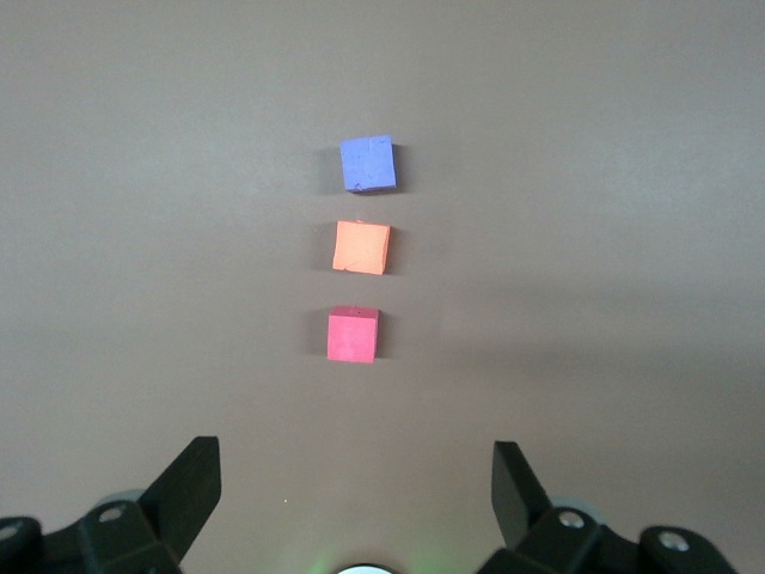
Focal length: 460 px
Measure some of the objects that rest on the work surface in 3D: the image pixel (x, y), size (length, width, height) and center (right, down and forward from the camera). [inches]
1. pink cube: [353, 330]; [2.5, 2.3, 2.3]; [-1.4, 2.4, 24.3] in

